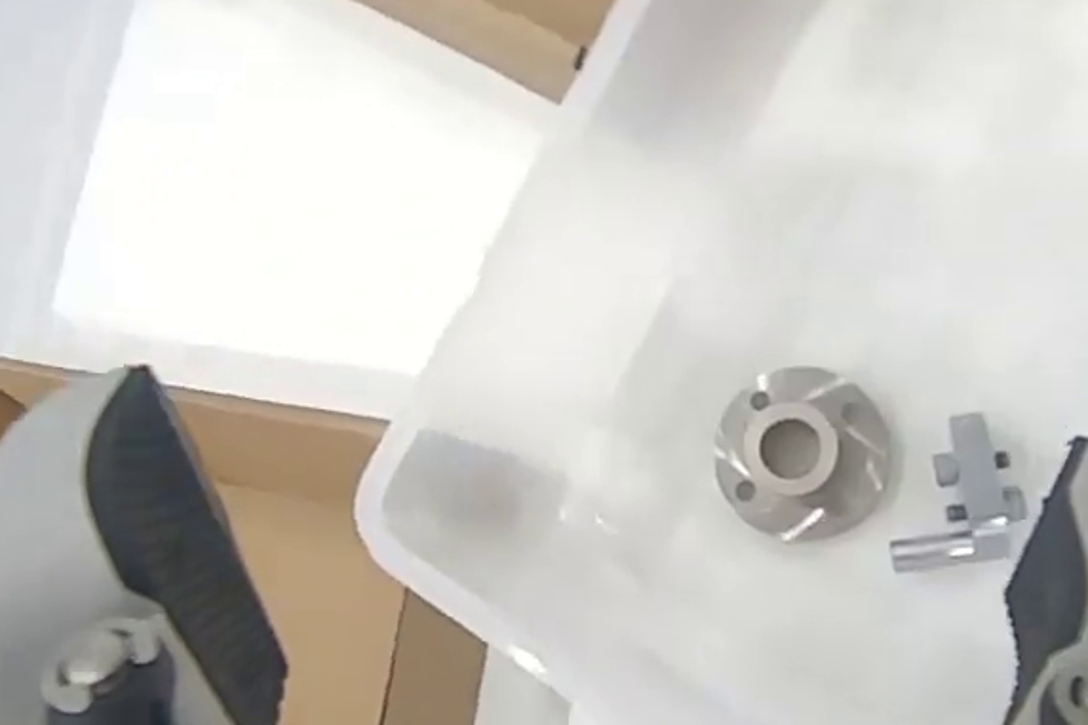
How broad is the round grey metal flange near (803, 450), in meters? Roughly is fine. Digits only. 0.05
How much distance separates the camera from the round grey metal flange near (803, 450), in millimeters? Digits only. 291
